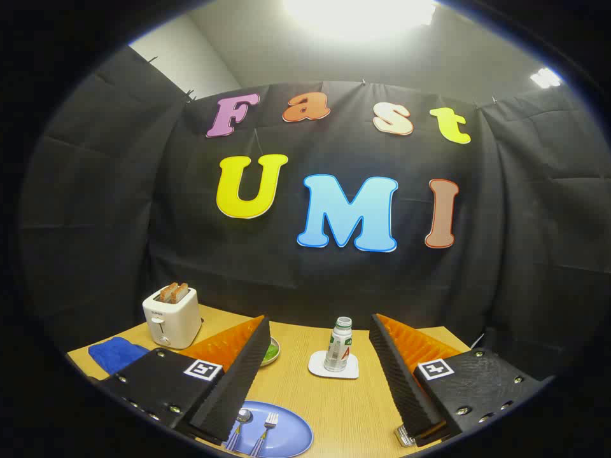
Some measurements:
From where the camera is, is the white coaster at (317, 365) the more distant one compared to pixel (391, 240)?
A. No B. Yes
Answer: A
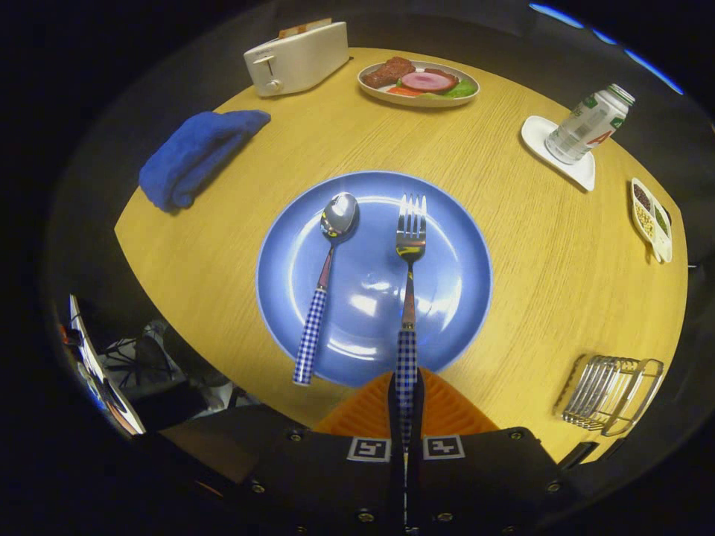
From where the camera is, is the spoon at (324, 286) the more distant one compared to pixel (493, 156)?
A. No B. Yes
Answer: A
